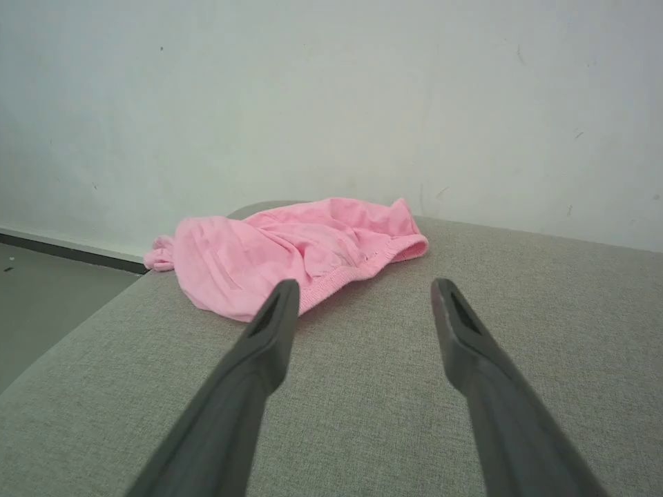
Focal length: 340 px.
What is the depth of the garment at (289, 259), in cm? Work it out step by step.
True size ~ 25.5 cm
Edges: (177, 275), (428, 240)
Size in the image = sqrt((428 - 177)**2 + (275 - 240)**2) = 253 px
Distance = focal length * true size / size in the image = 340 * 25.5 / 253 = 34.3 cm
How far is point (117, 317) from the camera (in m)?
0.330
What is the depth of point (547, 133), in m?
0.547
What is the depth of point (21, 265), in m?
1.046
